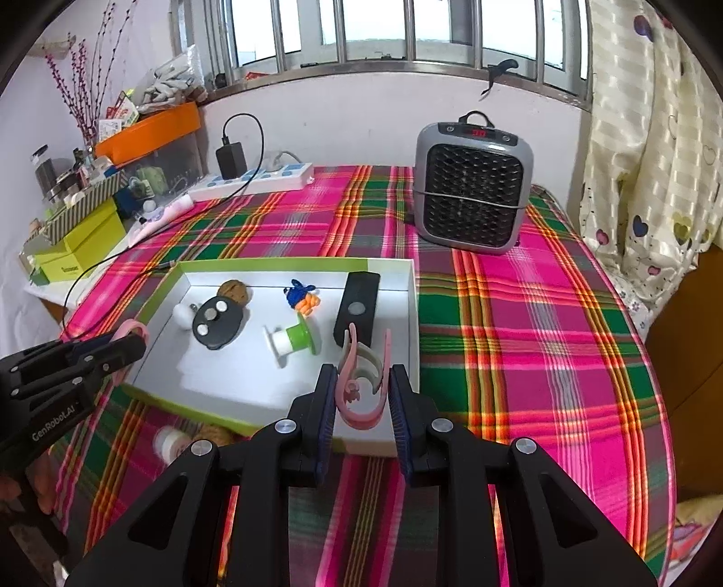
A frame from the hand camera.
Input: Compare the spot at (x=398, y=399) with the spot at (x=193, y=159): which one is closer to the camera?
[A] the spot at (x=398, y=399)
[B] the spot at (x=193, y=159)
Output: A
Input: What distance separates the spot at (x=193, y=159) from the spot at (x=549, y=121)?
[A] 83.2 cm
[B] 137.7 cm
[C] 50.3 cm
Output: A
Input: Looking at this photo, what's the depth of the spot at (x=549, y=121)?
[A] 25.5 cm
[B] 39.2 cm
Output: B
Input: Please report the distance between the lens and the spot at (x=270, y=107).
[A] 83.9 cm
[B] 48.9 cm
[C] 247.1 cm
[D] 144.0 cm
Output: B
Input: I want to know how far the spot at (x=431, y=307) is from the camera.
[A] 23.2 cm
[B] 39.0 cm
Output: A
